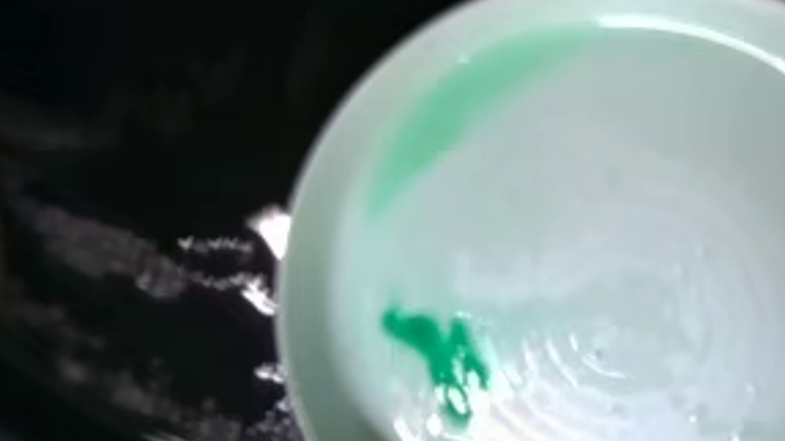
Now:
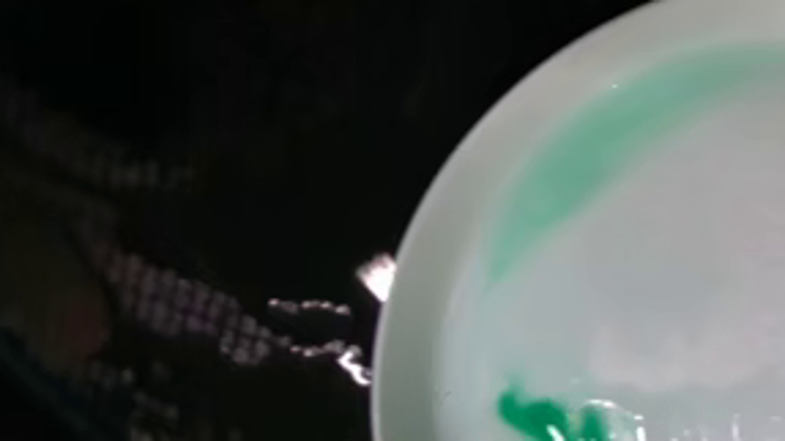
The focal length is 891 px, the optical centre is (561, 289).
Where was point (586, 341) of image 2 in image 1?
[451, 265]
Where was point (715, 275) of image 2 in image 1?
[550, 209]
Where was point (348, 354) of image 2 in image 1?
[253, 285]
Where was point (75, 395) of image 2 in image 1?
[6, 333]
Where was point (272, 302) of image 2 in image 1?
[183, 243]
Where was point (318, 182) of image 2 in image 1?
[221, 141]
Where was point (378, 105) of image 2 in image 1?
[270, 76]
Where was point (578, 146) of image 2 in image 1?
[437, 108]
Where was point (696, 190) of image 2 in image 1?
[532, 142]
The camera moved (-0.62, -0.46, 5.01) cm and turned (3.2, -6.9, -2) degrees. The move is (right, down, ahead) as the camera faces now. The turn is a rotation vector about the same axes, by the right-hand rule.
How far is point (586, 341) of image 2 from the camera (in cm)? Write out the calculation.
In image 1: (451, 265)
Lens distortion: small
Corrected for the turn = (451, 265) rotated by (-3.2, 6.9, 2) degrees = (559, 313)
Shift in y = 313 - 341 = -28 px
Pixels from centre = 313 - 289 = 24 px
Depth = (focal length * move down - pixels from centre * move ahead) / shift = (891 * (-0.46) - 24 * 5.01) / (-28) = (-409.86 - 120.24) / (-28) = -530.1 / (-28) = 18.9 cm
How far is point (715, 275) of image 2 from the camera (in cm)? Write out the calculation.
In image 1: (550, 209)
Lens distortion: small
Corrected for the turn = (550, 209) rotated by (-3.2, 6.9, 2) degrees = (659, 260)
Shift in x = 659 - 715 = -56 px
Pixels from centre = 659 - 561 = 98 px
Depth = (focal length * move right - pixels from centre * move ahead) / shift = (891 * (-0.62) - 98 * 5.01) / (-56) = (-552.42 - 490.98) / (-56) = -1043.4 / (-56) = 18.6 cm
